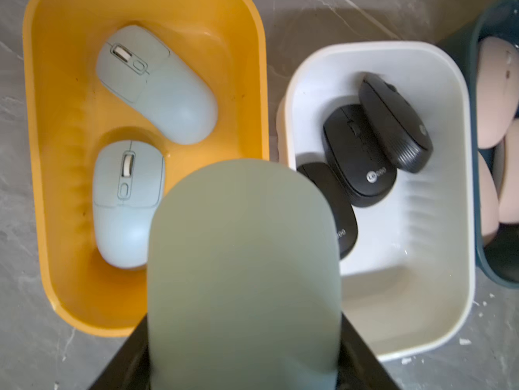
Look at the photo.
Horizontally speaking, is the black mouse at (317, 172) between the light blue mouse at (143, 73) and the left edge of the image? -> No.
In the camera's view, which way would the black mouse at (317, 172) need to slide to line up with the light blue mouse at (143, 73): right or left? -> Left.
